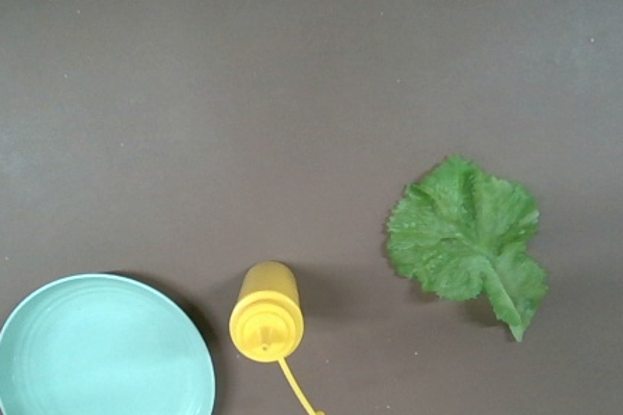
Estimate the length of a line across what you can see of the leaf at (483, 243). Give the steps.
True size ≈ 14.2 cm
Endpoints: (403, 200), (546, 277)
Size in pixels = √((546 − 403)² + (277 − 200)²) = 162 px
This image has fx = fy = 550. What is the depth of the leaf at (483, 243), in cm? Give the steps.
Distance from the camera = focal length × true size ÷ size in pixels = 550 × 14.2 ÷ 162 = 48.2 cm
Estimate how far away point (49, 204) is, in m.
0.475
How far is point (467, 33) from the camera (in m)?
0.438
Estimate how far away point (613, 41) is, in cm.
43.6
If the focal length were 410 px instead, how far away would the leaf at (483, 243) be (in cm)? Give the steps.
Distance from the camera = focal length × true size ÷ size in pixels = 410 × 14.2 ÷ 162 = 35.9 cm
